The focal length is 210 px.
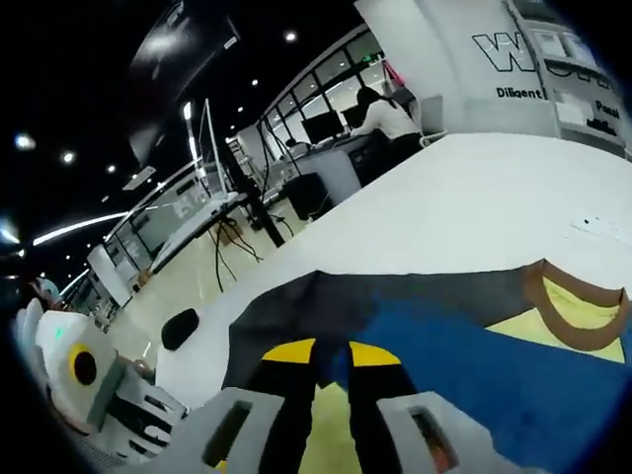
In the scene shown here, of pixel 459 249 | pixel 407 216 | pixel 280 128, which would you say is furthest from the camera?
pixel 280 128

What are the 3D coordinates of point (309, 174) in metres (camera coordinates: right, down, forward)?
(-0.210, -0.816, 2.242)

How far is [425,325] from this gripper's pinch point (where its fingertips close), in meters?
0.07

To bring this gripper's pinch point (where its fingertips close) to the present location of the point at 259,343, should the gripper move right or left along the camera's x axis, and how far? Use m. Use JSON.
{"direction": "left", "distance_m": 0.088}

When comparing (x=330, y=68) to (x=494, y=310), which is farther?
(x=330, y=68)

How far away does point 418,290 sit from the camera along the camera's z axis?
18.8 cm

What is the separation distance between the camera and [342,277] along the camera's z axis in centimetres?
25.1

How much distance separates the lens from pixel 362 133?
5.661 feet

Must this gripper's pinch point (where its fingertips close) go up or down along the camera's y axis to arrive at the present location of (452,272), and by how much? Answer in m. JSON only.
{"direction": "up", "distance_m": 0.030}

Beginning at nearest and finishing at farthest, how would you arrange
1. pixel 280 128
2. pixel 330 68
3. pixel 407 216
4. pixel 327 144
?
pixel 407 216
pixel 327 144
pixel 330 68
pixel 280 128

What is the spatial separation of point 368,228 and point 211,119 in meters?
0.39

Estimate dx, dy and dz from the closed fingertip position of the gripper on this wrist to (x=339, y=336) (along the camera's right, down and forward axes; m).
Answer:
(-0.001, 0.027, 0.051)

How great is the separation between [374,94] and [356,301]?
1.98 metres

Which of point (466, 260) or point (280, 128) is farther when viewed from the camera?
point (280, 128)

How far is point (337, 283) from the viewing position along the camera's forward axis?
24.5 cm

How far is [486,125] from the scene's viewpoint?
4.462ft

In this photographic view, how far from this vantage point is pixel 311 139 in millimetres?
2336

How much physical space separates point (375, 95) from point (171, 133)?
4442mm

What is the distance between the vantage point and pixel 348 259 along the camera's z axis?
0.928ft

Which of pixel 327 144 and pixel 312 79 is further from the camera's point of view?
pixel 312 79

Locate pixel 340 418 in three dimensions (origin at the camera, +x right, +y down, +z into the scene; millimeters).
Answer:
(9, 125, 114)

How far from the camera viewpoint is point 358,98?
1587 millimetres

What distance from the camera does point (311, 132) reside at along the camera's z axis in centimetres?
230.7

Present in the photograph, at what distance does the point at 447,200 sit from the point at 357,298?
0.736 feet

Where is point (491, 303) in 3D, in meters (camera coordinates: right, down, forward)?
(0.138, 0.048, 0.132)

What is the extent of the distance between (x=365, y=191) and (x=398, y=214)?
17.6 cm

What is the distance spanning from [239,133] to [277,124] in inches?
41.91
